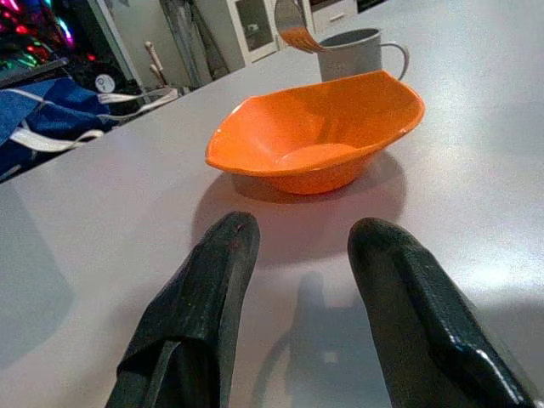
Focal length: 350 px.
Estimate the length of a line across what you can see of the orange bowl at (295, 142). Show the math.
Actual size: about 16.5 cm
Opposite edges: (206, 160), (423, 117)
Apparent size = sqrt((423 - 206)^2 + (160 - 117)^2) = 221 px
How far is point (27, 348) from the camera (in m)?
0.241
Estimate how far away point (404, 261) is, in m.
0.074
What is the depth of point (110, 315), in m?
0.246
